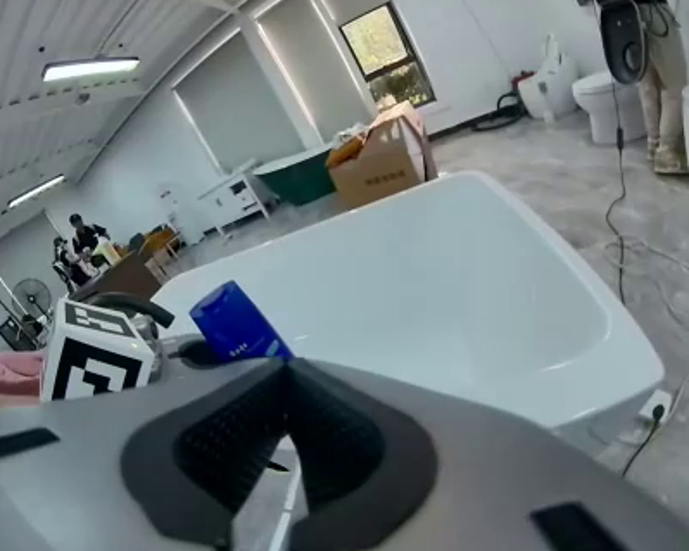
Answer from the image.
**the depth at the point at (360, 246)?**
~91.8 cm

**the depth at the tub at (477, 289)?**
~75.0 cm

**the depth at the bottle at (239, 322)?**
~21.4 cm

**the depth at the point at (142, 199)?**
~404.9 cm

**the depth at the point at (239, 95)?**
~297.0 cm

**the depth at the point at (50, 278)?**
~350.4 cm

